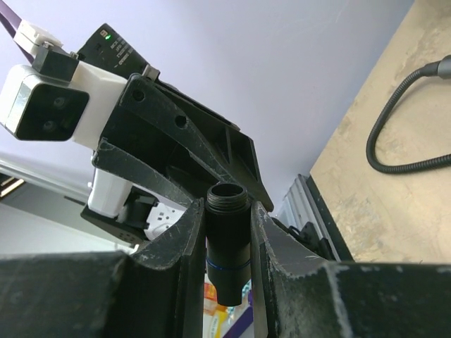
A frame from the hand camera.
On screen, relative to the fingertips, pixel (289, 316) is lower.
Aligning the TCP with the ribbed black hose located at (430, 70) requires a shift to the right.
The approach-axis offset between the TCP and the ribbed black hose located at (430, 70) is 11.1 in.
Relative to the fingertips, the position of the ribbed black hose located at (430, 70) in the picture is higher.
